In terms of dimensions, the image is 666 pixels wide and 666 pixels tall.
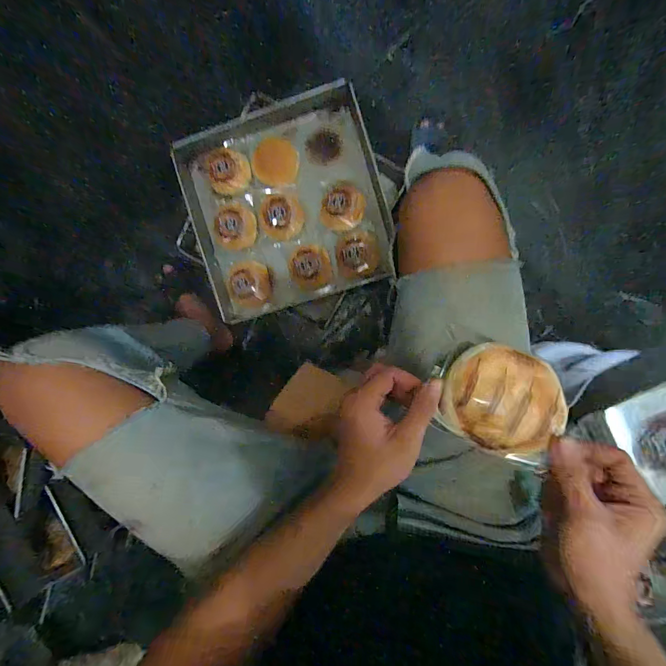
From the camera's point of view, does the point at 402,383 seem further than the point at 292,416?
No

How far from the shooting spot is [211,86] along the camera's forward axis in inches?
30.29

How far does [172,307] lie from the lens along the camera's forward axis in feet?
2.895

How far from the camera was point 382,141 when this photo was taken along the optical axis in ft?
2.887

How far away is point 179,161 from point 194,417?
0.620m

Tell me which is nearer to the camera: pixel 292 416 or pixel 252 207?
pixel 292 416

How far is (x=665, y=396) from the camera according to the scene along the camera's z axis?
1.543ft

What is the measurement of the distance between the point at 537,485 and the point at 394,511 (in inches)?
5.46

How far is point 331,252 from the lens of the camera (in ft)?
2.679

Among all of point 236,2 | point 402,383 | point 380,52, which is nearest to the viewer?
point 402,383

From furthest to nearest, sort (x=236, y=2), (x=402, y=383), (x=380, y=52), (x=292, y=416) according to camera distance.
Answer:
(x=380, y=52)
(x=236, y=2)
(x=292, y=416)
(x=402, y=383)

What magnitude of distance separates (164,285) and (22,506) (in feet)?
1.657

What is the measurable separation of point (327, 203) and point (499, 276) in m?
0.502

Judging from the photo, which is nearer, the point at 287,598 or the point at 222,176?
the point at 287,598

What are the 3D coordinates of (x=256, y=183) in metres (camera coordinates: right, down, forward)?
(-0.178, -0.349, 0.823)

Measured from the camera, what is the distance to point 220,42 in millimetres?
738

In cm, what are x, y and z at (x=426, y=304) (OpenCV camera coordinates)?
(10.2, -3.1, 38.4)

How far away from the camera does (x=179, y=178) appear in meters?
0.794

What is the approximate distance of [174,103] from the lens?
2.464 ft

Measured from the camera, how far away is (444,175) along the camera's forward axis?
0.369 m

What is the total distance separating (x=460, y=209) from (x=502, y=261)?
0.069m

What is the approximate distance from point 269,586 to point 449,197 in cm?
42.0

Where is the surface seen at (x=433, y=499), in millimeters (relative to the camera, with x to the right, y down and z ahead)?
(103, 171, 361)
